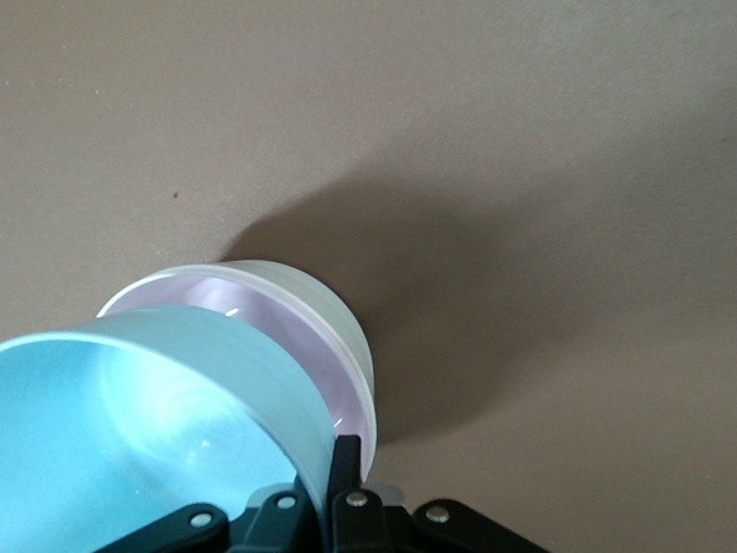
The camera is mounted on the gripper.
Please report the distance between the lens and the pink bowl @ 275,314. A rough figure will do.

Approx. 17 centimeters.

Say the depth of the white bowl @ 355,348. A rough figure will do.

Approx. 18 centimeters.

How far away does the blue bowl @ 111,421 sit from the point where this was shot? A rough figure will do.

Approx. 16 centimeters.

